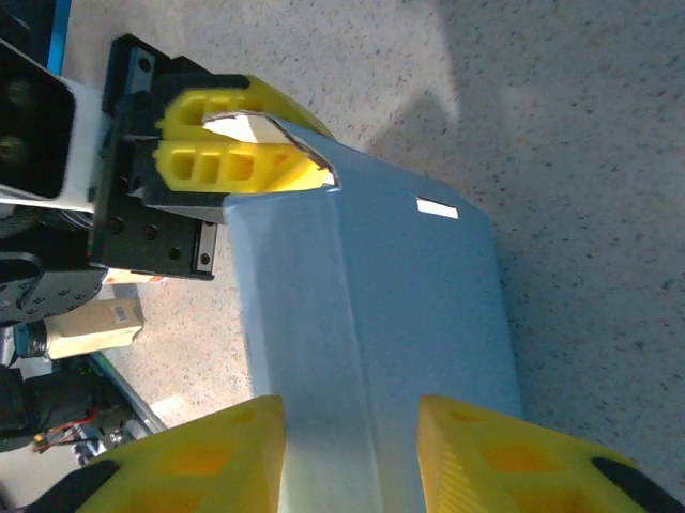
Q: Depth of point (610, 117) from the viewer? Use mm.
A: Looks like 207 millimeters.
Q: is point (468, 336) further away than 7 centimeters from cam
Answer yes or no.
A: Yes.
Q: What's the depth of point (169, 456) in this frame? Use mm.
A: I'd say 68 millimeters.
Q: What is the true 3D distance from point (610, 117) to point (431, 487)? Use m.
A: I get 0.208 meters.
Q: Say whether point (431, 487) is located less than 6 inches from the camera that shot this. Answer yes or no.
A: Yes.
